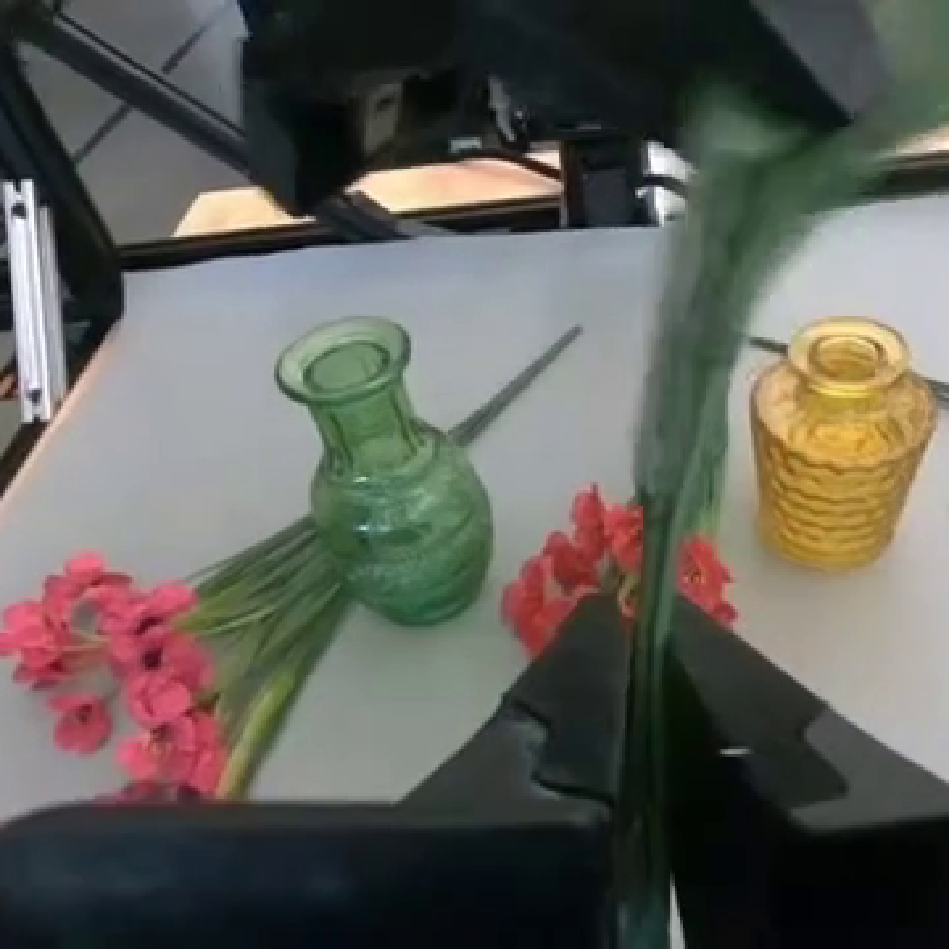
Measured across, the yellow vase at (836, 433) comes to 3 inches.
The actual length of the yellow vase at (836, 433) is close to 4 inches.
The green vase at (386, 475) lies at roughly 13 inches from the camera.
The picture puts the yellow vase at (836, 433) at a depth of 13 inches.
